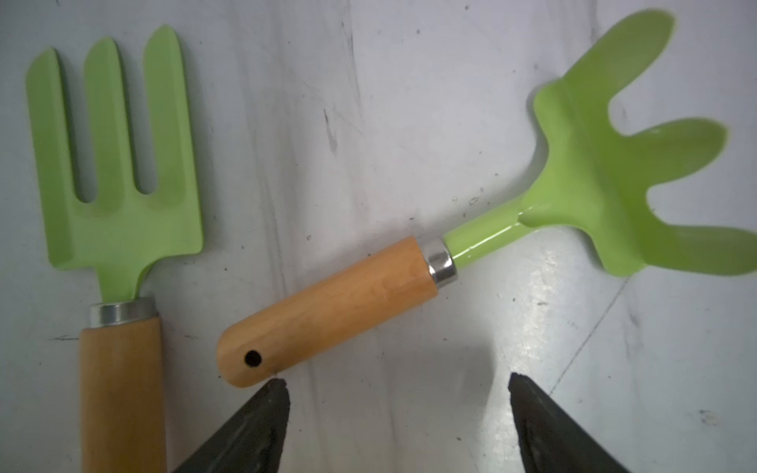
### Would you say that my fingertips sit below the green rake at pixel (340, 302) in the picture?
yes

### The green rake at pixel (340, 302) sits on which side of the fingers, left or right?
left

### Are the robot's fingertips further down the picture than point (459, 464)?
no

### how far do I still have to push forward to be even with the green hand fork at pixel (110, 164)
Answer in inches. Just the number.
1.5

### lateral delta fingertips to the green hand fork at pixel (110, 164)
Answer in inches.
4.2 left

